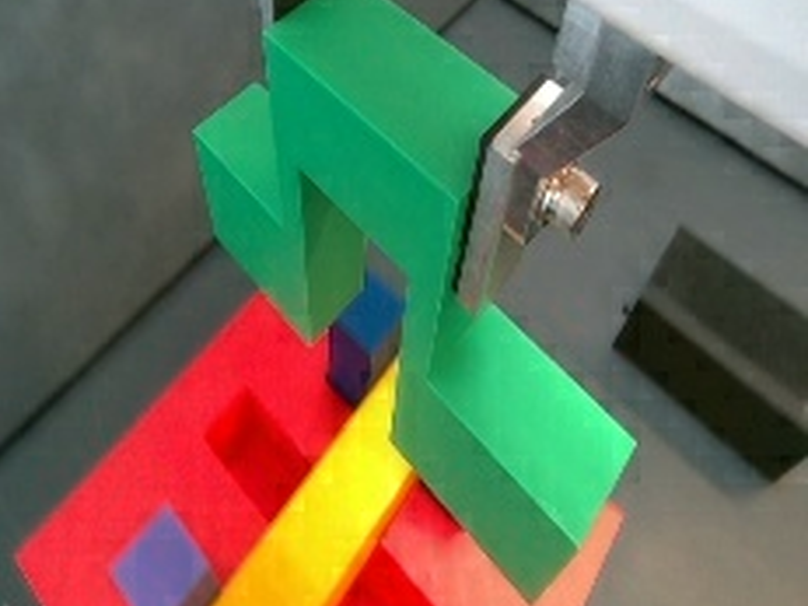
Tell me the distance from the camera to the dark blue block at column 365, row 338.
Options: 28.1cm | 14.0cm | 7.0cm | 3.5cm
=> 28.1cm
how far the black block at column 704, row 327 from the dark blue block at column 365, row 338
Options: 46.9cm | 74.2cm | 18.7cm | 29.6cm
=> 29.6cm
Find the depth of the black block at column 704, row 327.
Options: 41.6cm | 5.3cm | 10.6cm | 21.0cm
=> 41.6cm
